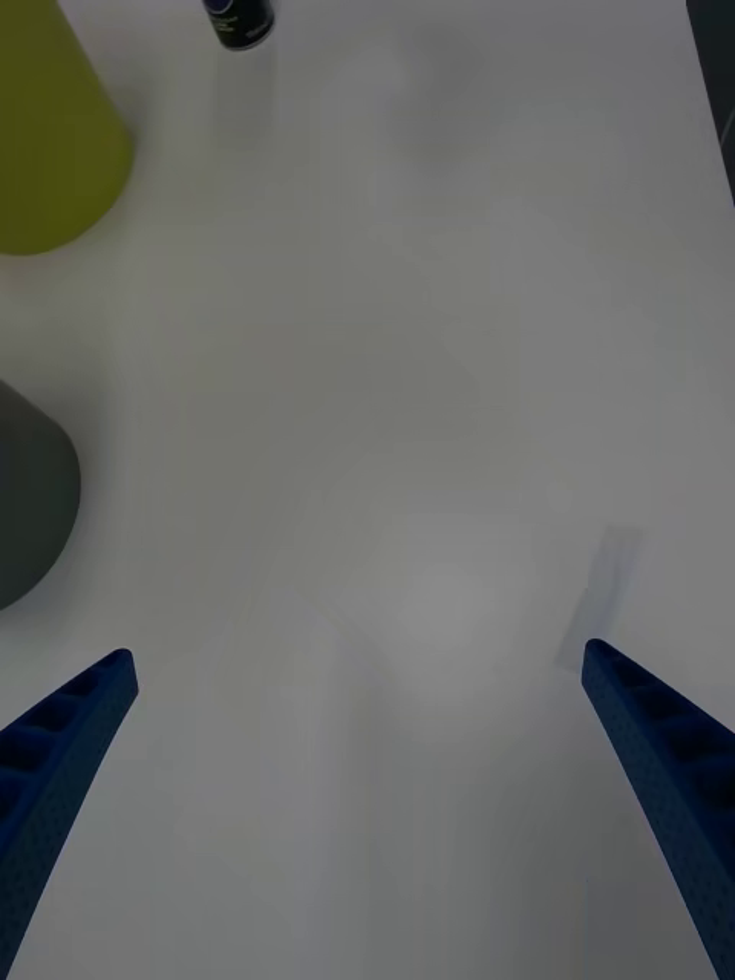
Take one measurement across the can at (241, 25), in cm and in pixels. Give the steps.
True span ≈ 5.2 cm
Opposite edges: (212, 25), (273, 25)
Span in the image = 273 - 212 = 61 px
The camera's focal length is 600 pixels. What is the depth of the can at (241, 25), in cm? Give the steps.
Distance = focal length * true span / span in the image = 600 * 5.2 / 61 = 51.1 cm
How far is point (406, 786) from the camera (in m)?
0.317
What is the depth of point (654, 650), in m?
0.313
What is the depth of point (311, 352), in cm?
41.5
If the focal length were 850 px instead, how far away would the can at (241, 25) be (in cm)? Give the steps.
Distance = focal length * true span / span in the image = 850 * 5.2 / 61 = 72.5 cm
